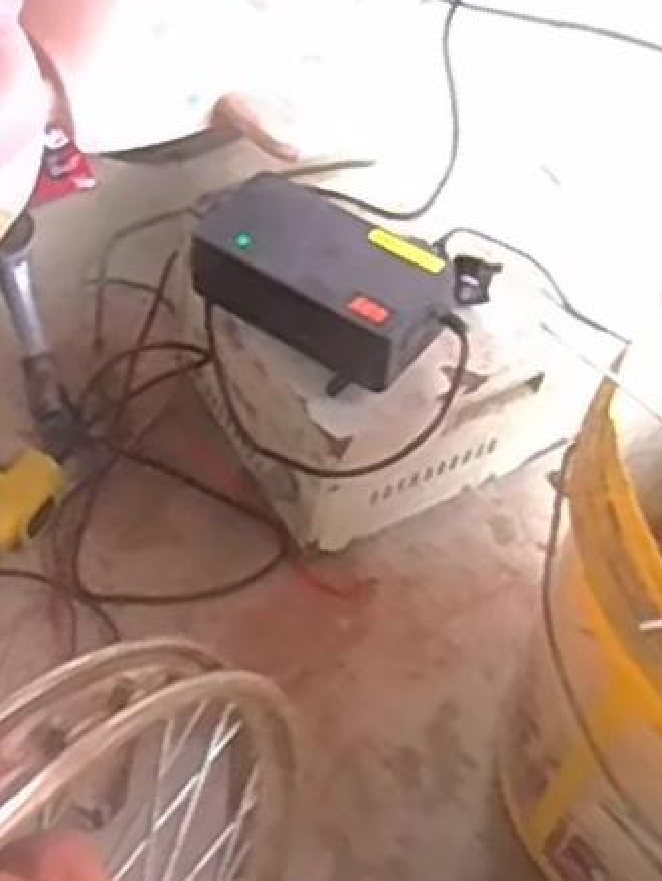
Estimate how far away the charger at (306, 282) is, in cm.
86.0
